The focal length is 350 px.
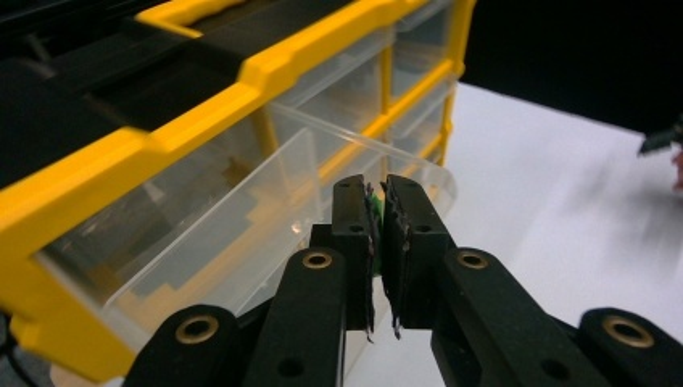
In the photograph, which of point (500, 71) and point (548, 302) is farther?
point (500, 71)

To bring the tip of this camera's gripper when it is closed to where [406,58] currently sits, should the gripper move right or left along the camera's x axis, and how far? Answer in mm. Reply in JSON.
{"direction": "right", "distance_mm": 46}

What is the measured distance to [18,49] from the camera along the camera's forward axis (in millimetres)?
879

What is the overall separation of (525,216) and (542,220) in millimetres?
21

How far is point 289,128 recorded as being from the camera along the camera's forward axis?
0.190 metres

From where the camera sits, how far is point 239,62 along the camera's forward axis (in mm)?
179

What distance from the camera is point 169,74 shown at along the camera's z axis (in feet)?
0.626

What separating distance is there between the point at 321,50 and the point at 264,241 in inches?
4.40

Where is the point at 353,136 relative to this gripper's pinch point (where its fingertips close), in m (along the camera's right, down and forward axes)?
(-0.004, -0.034, 0.050)

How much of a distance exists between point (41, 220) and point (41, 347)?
0.188 feet

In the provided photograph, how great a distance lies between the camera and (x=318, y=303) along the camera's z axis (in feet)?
0.203

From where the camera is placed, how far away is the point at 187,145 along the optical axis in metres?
0.154

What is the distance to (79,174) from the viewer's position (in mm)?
126

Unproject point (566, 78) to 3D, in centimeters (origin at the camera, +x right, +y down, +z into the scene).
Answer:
(72.6, -37.5, 112.2)

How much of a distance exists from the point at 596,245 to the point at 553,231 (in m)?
0.052

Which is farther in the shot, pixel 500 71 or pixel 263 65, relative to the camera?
pixel 500 71

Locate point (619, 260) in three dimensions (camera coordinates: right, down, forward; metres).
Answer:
(0.345, 0.082, 0.431)

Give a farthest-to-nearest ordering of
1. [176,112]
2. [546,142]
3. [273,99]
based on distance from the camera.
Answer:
[546,142]
[273,99]
[176,112]

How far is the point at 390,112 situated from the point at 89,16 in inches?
38.43

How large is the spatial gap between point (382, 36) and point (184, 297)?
0.201 m

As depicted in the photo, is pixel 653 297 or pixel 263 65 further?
pixel 653 297

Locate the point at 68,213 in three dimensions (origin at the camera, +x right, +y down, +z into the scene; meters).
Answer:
(-0.099, 0.007, 0.126)

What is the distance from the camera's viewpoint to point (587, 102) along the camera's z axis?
44.26 inches

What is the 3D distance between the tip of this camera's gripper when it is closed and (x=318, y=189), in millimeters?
96

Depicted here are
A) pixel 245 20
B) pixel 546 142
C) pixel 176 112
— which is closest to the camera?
pixel 176 112

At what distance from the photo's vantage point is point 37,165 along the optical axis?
0.131m

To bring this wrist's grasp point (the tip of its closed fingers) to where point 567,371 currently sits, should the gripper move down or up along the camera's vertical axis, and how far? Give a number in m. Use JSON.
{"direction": "down", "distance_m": 0.017}
